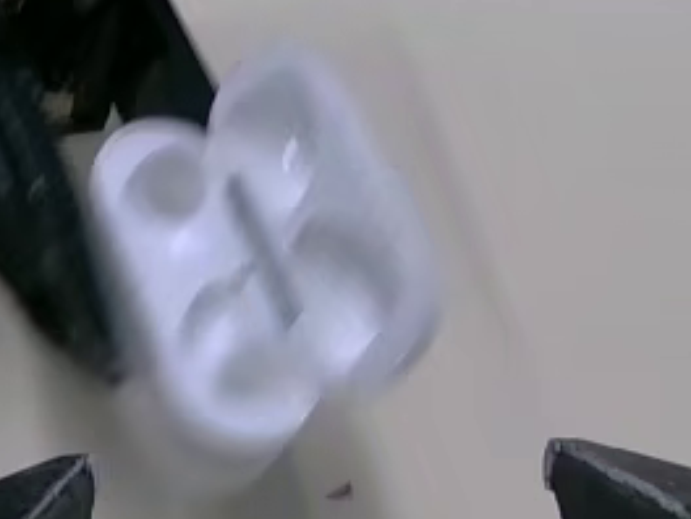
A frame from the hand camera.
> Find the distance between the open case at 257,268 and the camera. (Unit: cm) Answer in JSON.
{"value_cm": 14.5}
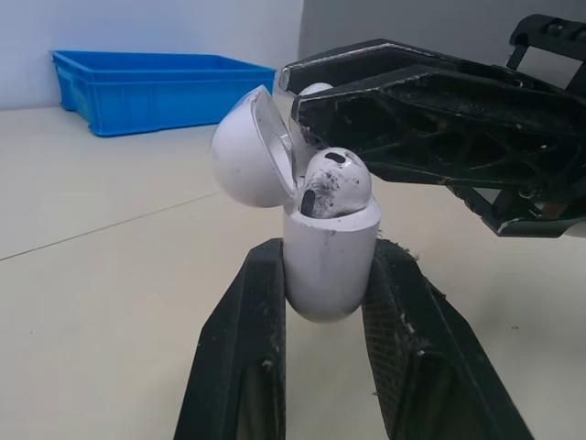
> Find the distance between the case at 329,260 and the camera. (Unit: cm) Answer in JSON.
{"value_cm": 7.0}
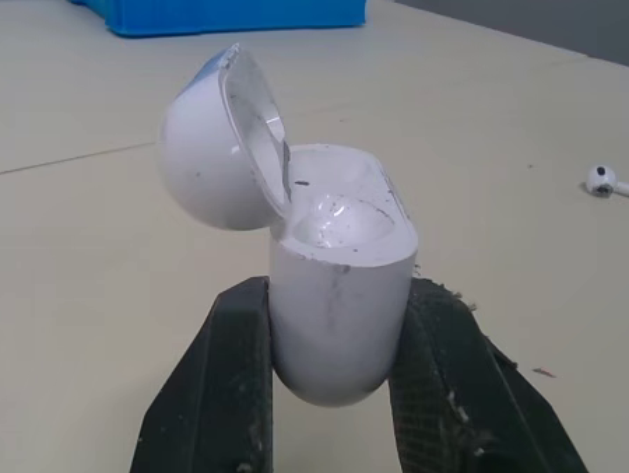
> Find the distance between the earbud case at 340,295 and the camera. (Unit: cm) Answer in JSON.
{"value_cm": 7.1}
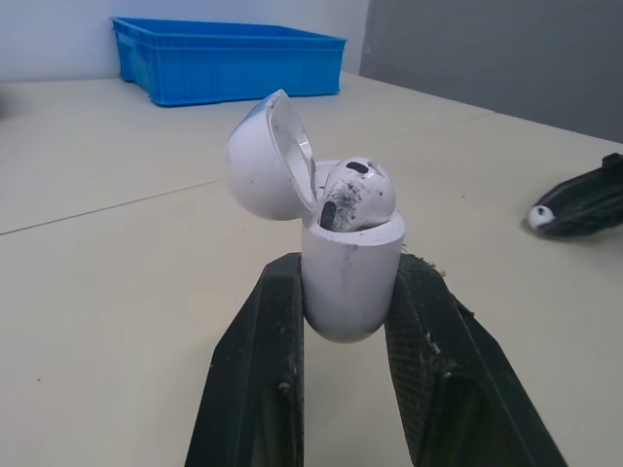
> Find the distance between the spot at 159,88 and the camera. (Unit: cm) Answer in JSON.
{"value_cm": 45.5}
